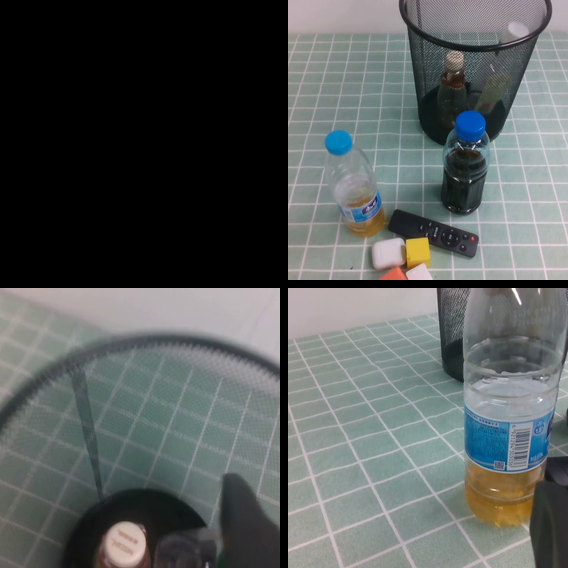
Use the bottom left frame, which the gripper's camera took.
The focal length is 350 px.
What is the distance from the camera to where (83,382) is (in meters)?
0.57

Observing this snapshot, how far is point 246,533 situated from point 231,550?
10 millimetres

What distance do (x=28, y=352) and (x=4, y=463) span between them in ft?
0.64

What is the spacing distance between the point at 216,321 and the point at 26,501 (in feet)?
1.09

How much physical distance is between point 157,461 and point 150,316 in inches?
7.81

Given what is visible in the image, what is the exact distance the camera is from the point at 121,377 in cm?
57.6

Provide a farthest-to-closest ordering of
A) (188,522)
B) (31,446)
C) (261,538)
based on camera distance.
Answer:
(31,446)
(188,522)
(261,538)

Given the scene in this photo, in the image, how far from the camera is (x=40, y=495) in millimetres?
480

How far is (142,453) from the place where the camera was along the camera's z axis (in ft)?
1.69

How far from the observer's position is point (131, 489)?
0.46m

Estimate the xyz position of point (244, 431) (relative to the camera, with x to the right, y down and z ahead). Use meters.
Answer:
(0.159, 0.005, 0.538)

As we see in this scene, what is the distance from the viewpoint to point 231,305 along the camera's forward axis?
0.40m

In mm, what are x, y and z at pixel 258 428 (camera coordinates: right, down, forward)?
(181, 0, 541)

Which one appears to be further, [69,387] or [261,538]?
[69,387]

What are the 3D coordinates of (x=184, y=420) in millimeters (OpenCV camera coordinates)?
(69, -11, 545)

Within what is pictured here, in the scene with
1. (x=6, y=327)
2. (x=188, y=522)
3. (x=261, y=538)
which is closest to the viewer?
(x=261, y=538)

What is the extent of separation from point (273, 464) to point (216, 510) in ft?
0.38

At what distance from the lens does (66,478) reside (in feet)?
1.62

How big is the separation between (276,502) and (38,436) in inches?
13.77

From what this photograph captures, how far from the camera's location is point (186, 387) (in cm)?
56.4

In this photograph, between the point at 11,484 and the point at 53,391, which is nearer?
the point at 11,484

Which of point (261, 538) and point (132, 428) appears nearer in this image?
point (261, 538)

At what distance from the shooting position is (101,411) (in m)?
0.55
